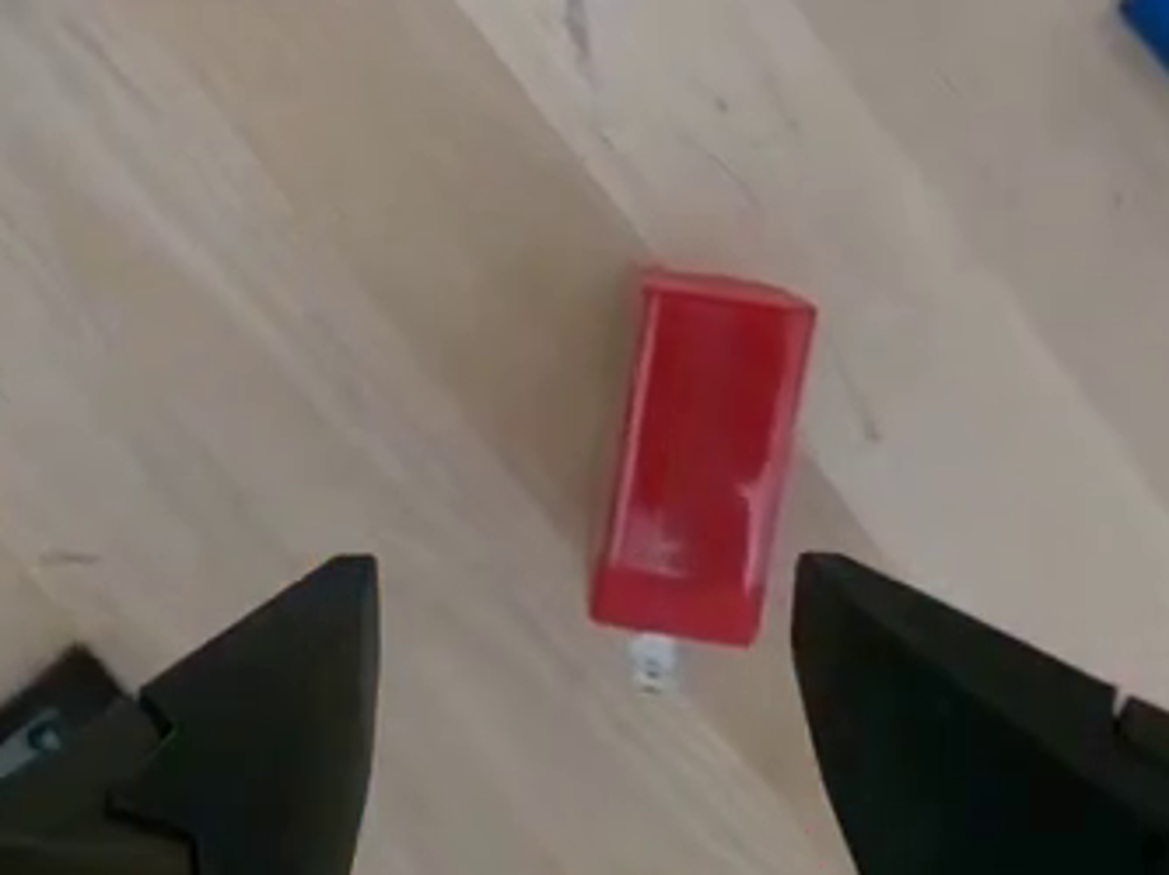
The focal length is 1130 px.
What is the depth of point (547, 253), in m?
0.22
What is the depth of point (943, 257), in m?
0.21
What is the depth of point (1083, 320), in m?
0.21
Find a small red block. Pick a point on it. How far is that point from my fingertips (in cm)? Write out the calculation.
Where the fingertips would meet: pixel (584, 595), depth ≈ 10.9 cm
Small red block: pixel (705, 491), depth ≈ 17.9 cm
Ahead = object depth - fingertip depth = 17.9 - 10.9 = 7.0 cm
Right of the fingertips ≈ 2.6 cm
Down from the fingertips ≈ -0.4 cm
Total distance = √(ahead² + right² + down²) = √(7.0² + 2.6² + (-0.4)²) = 7.5 cm
